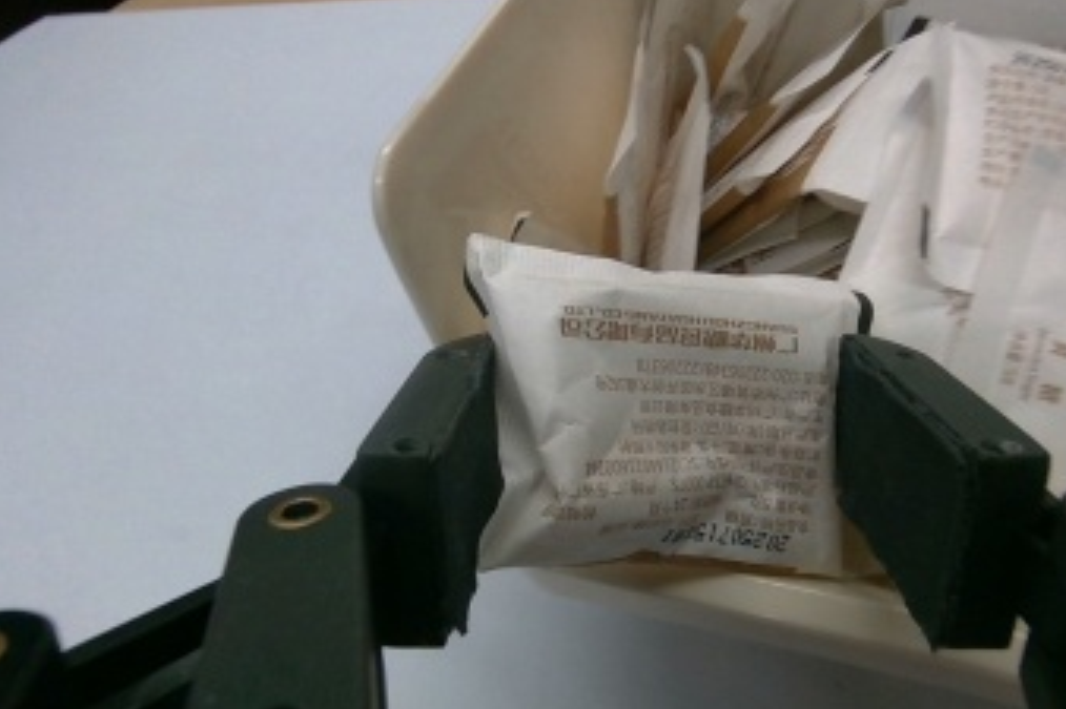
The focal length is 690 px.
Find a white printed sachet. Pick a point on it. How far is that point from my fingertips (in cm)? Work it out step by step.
Where the fingertips would meet: at (667, 383), depth ≈ 11.2 cm
White printed sachet: at (667, 367), depth ≈ 8.7 cm
Ahead = object depth − fingertip depth = 8.7 − 11.2 = -2.5 cm
Right of the fingertips ≈ -0.2 cm
Down from the fingertips ≈ -0.3 cm
Straight-line distance = √(ahead² + right² + down²) = √((-2.5)² + (-0.2)² + (-0.3)²) = 2.5 cm
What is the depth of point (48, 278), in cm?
28.9
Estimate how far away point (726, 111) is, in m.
0.156
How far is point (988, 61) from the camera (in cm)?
12.1
